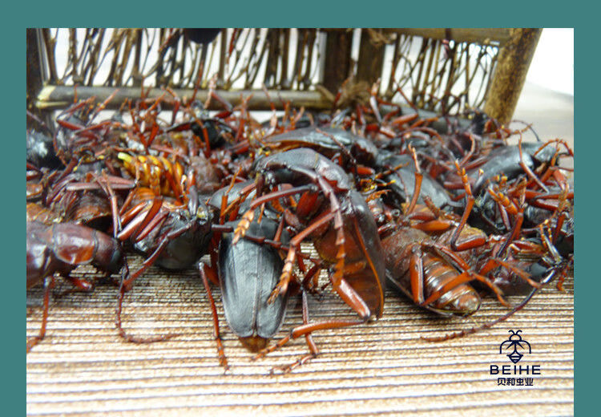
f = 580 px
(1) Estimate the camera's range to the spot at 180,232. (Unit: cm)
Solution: 11.2 cm
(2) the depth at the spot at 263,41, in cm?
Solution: 20.2 cm
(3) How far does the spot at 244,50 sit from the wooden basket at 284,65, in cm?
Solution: 1.5 cm
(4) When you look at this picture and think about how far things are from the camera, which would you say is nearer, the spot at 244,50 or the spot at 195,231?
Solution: The spot at 195,231
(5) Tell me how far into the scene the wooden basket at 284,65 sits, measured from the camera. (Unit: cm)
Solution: 20.7 cm
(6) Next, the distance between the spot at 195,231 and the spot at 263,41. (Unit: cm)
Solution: 10.8 cm
